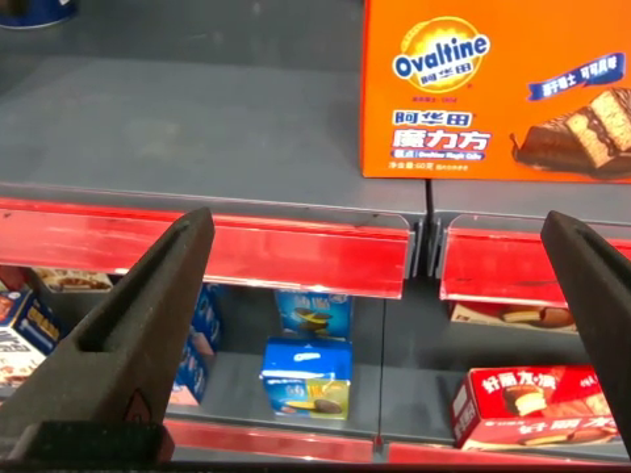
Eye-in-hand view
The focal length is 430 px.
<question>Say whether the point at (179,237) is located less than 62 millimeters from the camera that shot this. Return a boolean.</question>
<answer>false</answer>
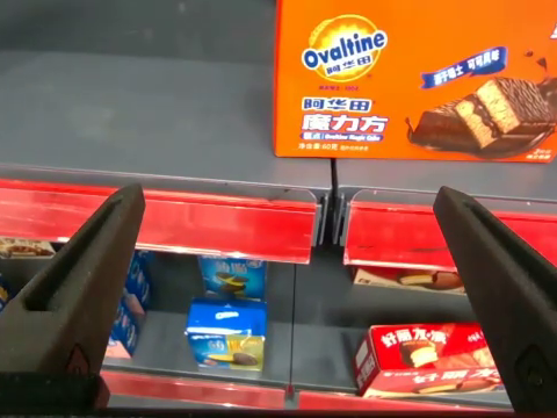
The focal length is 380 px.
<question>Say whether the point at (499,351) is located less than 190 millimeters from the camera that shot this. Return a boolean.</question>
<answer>true</answer>
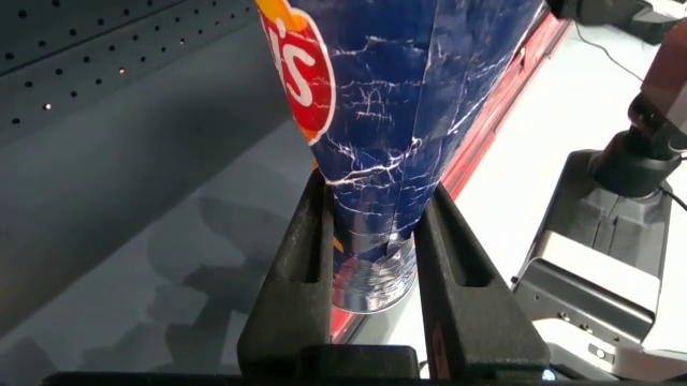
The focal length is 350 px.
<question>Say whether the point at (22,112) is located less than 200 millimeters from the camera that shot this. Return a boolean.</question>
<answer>false</answer>
